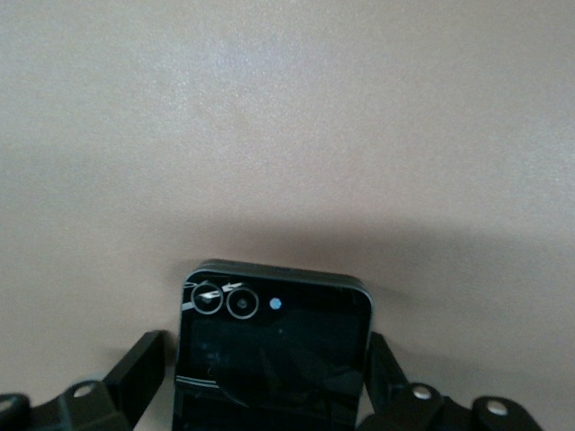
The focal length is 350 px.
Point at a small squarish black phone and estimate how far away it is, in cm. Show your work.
Pixel: (274, 340)
Opposite edges: (178, 343), (364, 361)
Span in pixels = sqrt((364 - 178)**2 + (361 - 343)**2) = 187 px
Real span ~ 7.1 cm
Distance from the camera = focal length * real span / span in pixels = 350 * 7.1 / 187 = 13.3 cm
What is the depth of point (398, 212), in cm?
13.9
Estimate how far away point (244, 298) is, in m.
0.130
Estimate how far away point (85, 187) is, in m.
0.143
